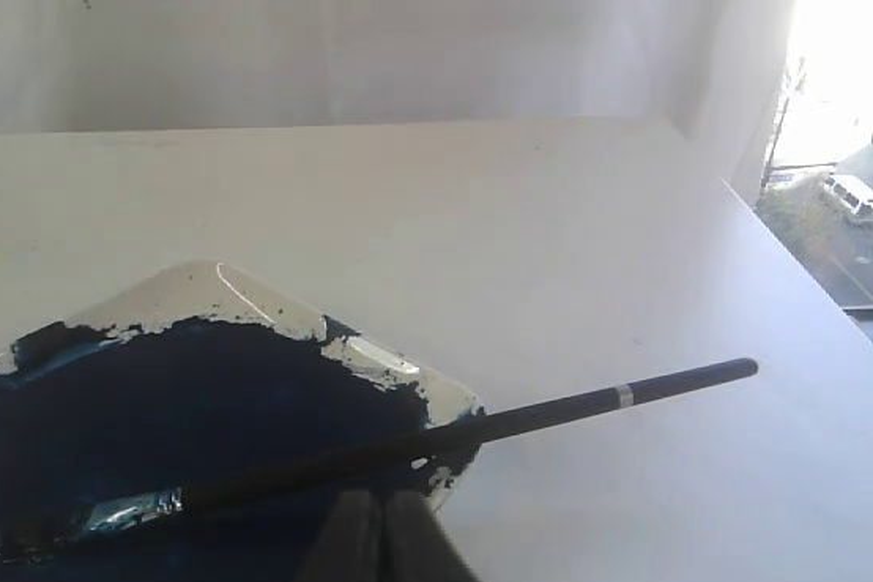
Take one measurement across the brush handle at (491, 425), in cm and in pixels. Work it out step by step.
Physical size ≈ 23.8 cm
Edge pixels: (184, 502), (752, 360)
Apparent size = sqrt((752 - 184)^2 + (502 - 360)^2) = 585 px
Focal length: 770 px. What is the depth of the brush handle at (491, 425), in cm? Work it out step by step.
Depth = focal length * physical size / apparent size = 770 * 23.8 / 585 = 31.3 cm
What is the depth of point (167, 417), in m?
0.376
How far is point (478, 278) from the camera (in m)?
0.482
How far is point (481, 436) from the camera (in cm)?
32.6
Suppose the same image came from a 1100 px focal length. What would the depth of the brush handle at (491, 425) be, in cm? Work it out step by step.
Depth = focal length * physical size / apparent size = 1100 * 23.8 / 585 = 44.8 cm
